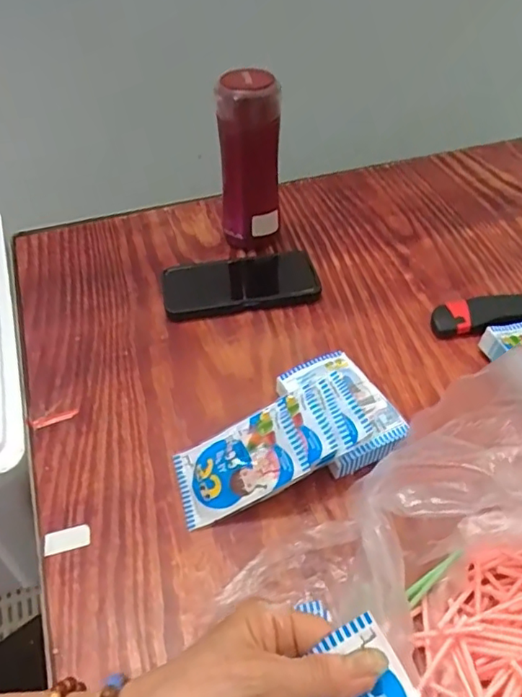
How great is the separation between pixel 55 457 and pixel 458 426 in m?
0.32

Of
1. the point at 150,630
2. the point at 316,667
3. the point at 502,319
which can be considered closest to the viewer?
the point at 316,667

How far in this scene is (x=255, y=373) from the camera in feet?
1.73

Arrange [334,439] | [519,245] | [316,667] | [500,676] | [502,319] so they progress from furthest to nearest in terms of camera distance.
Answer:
[519,245], [502,319], [334,439], [500,676], [316,667]

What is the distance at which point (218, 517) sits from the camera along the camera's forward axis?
0.41 m

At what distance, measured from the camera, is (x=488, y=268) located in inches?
25.14

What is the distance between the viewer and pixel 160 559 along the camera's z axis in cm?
39.8

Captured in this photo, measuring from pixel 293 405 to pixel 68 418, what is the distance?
20.7 cm

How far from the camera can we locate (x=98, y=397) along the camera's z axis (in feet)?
1.65

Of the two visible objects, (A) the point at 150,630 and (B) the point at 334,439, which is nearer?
(A) the point at 150,630

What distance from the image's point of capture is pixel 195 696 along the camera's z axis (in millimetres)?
249

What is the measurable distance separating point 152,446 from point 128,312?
17.9 cm

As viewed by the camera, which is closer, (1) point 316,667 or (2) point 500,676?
(1) point 316,667

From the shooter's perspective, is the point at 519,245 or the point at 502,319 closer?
the point at 502,319

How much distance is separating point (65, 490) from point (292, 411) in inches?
7.54

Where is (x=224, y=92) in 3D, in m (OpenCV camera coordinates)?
(-0.036, -0.252, 0.545)

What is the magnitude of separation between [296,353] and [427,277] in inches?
7.68

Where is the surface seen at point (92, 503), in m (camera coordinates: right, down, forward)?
(-0.130, 0.120, 0.428)

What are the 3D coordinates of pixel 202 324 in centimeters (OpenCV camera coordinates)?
(-6.0, -2.5, 57.0)

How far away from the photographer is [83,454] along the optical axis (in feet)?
1.53

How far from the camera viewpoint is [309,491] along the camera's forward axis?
430mm

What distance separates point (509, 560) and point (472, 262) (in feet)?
1.24

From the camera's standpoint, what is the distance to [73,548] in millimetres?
406
